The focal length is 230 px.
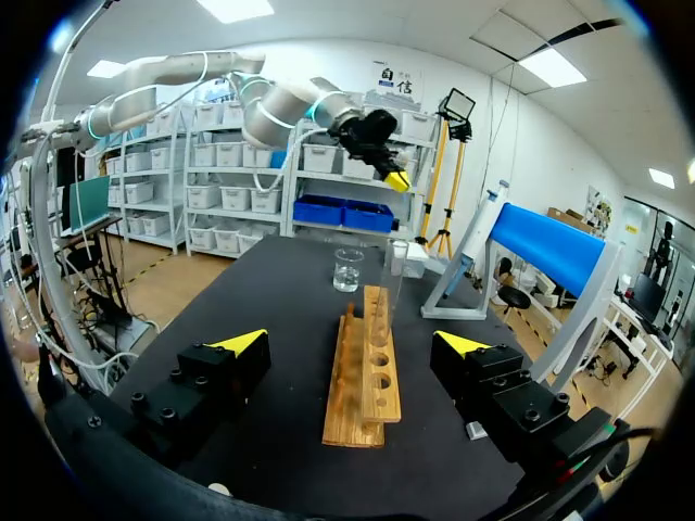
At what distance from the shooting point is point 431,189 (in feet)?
5.776

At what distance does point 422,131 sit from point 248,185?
1881 mm

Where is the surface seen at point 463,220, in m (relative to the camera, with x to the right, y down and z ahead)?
(1.281, -0.387, 2.416)

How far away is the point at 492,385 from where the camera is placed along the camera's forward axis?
2.39 inches

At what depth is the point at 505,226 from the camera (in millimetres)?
304

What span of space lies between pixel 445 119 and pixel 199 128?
7.460 feet

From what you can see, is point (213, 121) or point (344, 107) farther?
point (213, 121)

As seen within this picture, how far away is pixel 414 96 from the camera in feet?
6.439

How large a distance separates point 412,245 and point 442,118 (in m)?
1.520

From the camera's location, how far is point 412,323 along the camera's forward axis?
1.415ft

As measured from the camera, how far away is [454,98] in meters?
1.310

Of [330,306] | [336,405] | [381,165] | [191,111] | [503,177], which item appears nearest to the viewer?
[336,405]

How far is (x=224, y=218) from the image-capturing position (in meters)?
2.261

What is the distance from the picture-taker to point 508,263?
158.6 cm

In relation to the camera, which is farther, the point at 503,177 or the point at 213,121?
the point at 503,177

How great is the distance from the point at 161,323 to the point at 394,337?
1.601 m

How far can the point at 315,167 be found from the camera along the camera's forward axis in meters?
1.816

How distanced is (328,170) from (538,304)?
2404 millimetres

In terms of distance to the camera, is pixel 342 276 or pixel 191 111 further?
pixel 191 111

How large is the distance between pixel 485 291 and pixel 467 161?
229.6 cm

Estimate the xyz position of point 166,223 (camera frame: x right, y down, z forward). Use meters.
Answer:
(-2.389, -0.403, 2.219)

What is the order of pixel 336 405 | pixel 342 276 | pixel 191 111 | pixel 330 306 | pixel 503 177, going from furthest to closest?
pixel 503 177 > pixel 191 111 > pixel 342 276 > pixel 330 306 > pixel 336 405

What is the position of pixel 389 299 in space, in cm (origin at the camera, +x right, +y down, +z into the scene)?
(3.8, 4.5, 22.9)
